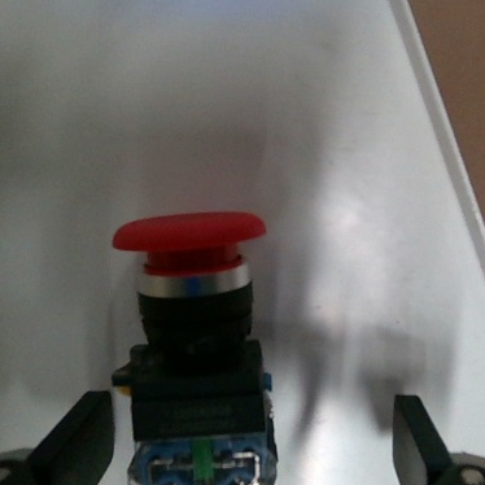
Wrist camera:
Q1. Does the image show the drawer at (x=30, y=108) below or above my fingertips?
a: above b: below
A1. a

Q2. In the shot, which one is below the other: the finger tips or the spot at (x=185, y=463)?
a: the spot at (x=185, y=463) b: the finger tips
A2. a

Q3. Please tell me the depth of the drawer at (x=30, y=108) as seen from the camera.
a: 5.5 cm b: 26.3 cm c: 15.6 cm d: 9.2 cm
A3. c

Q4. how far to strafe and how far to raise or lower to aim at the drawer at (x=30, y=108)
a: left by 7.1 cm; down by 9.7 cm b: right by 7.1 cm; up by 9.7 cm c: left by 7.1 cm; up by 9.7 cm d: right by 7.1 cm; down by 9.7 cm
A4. c

